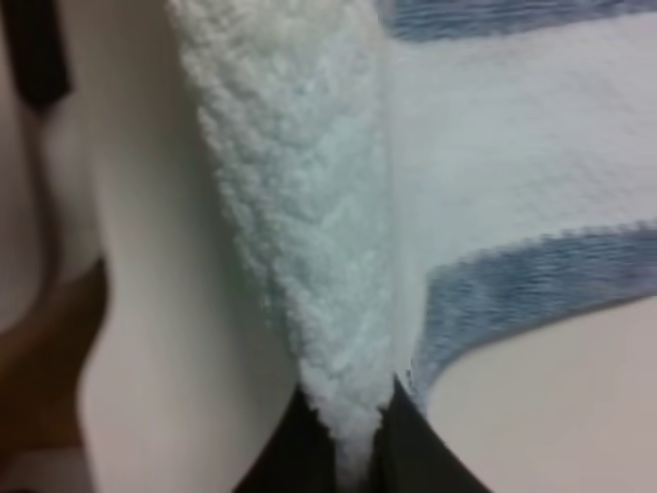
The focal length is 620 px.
I'd like to know which is nearer the camera: pixel (x=486, y=463) or pixel (x=573, y=33).
pixel (x=573, y=33)
Distance of pixel (x=201, y=165) from the lens?
roughly 272mm
Using depth, how far is pixel (x=435, y=97) from pixel (x=633, y=409)?
roughly 189mm
Could you figure out which of pixel (x=633, y=409) and pixel (x=145, y=43) is farther away?
pixel (x=633, y=409)
Depth to pixel (x=435, y=97), please.
roughly 265mm
Along the viewing direction, how far away is pixel (x=108, y=281)?
roughly 280mm
